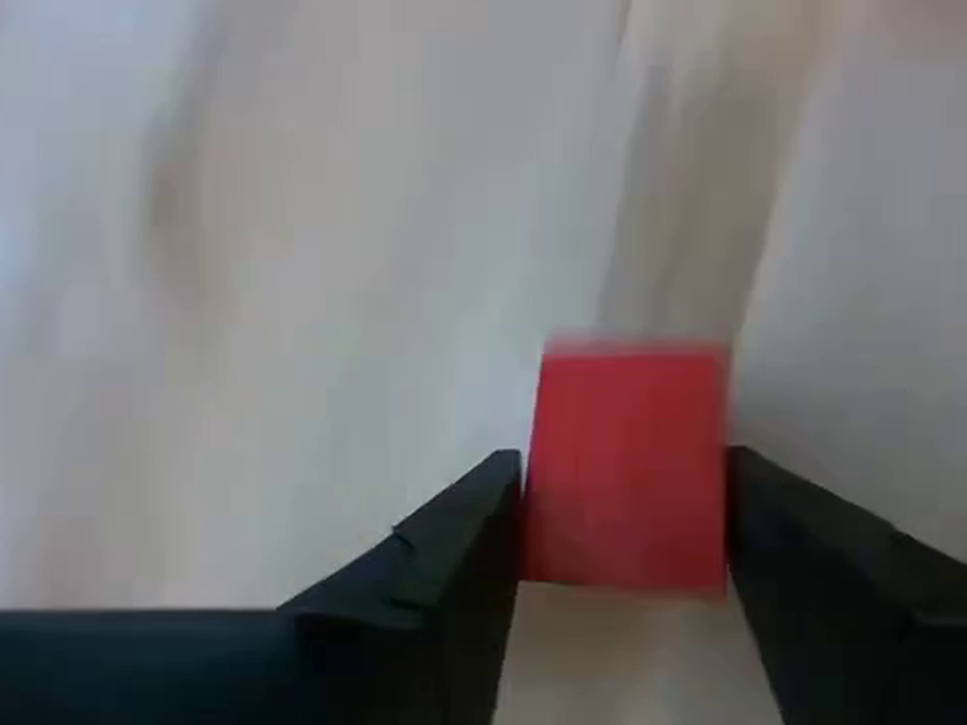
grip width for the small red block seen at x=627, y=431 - 3 cm
